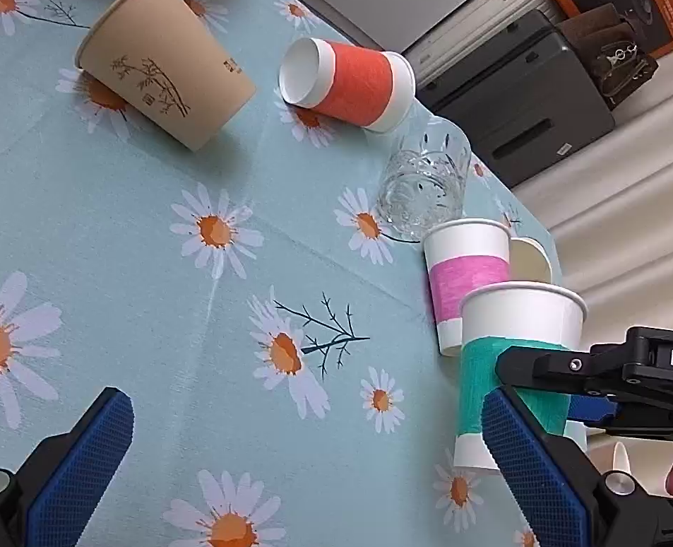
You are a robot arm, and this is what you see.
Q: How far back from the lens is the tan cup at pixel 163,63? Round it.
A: About 18 cm
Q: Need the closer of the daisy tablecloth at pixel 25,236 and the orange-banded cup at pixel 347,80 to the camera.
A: The daisy tablecloth
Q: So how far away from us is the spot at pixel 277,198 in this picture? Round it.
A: About 27 cm
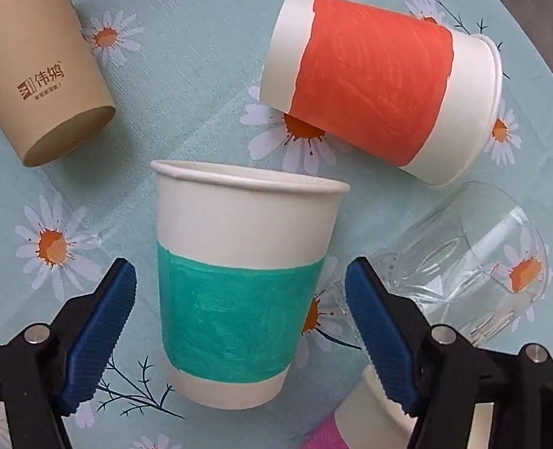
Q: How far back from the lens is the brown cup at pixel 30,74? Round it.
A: About 10 cm
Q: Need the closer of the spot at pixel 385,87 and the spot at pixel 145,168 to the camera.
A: The spot at pixel 385,87
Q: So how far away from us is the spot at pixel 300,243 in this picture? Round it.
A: About 11 cm
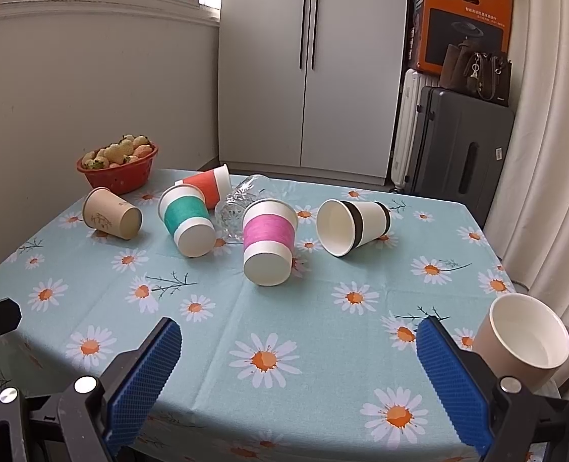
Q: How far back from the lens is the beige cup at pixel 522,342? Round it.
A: About 22 cm
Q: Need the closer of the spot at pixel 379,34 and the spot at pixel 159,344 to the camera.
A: The spot at pixel 159,344
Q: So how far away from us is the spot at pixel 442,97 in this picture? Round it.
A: About 99 cm
